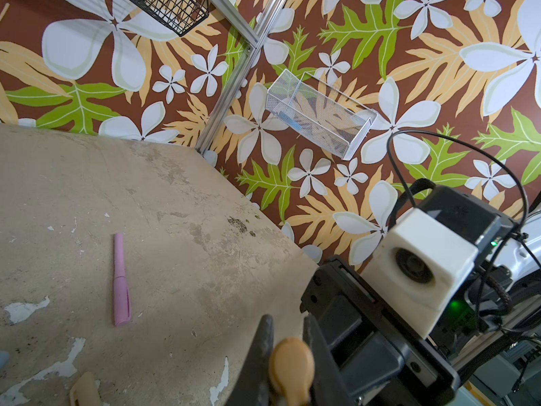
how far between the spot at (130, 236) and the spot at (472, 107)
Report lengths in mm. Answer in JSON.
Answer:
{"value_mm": 783}
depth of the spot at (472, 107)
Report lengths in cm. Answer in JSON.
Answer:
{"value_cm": 53}
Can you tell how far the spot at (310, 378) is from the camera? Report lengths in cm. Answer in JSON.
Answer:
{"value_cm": 6}
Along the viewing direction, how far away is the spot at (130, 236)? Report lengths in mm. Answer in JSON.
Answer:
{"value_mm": 378}
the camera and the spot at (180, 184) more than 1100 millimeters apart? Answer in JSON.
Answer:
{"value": false}
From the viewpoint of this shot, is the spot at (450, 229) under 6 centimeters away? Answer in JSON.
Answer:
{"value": false}
